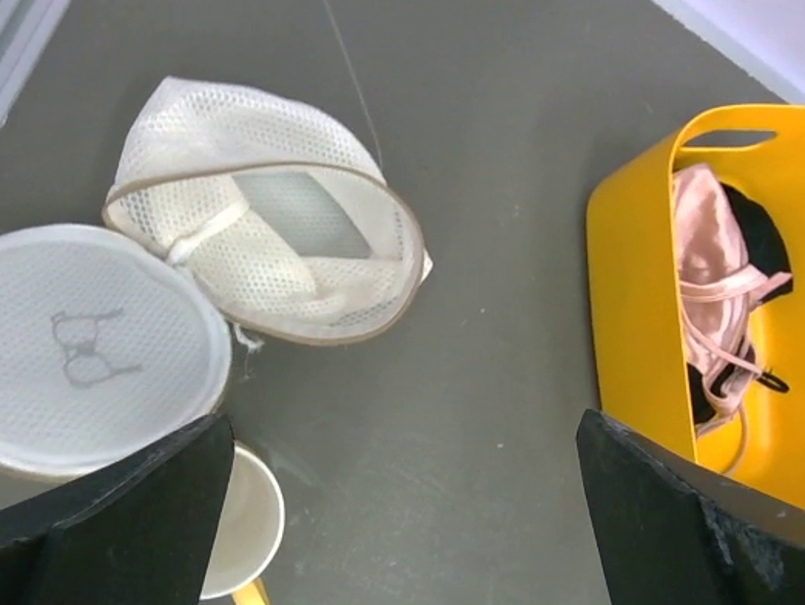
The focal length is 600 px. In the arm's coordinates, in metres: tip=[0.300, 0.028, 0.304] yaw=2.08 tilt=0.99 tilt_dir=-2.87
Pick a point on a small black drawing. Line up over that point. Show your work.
Small black drawing: pixel (76, 331)
Where the gripper would land: (269, 409)
Gap right in the picture ~ -0.122 m
Gap up in the picture ~ 0.050 m
Picture right, in the arm's axes = (cos(yaw), sin(yaw)) = (cos(2.08), sin(2.08)) = (-0.487, 0.873)
Picture up, in the arm's axes = (-sin(yaw), cos(yaw)) = (-0.873, -0.487)
Move = gap right * picture right + gap up * picture up = -0.122 * (-0.487, 0.873) + 0.050 * (-0.873, -0.487) = (0.016, -0.131) m
Goal = tip + move = (0.300, 0.028) + (0.016, -0.131) = (0.316, -0.103) m
Distance to move = sqrt(0.016**2 + (-0.131)**2) = 0.132 m
Lined up already (within 0.02 m)? 0.132 >= 0.02, so no
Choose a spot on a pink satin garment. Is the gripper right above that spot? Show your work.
Pink satin garment: pixel (724, 287)
Where the gripper would land: (269, 409)
Gap right in the picture ~ 0.308 m
Gap up in the picture ~ 0.087 m
Picture right, in the arm's axes = (cos(yaw), sin(yaw)) = (cos(2.08), sin(2.08)) = (-0.487, 0.873)
Picture up, in the arm's axes = (-sin(yaw), cos(yaw)) = (-0.873, -0.487)
Move = gap right * picture right + gap up * picture up = 0.308 * (-0.487, 0.873) + 0.087 * (-0.873, -0.487) = (-0.226, 0.227) m
Goal = tip + move = (0.300, 0.028) + (-0.226, 0.227) = (0.074, 0.255) m
Distance to move = sqrt((-0.226)**2 + 0.227**2) = 0.320 m
Lined up (within 0.02 m)? 0.320 >= 0.02, so no
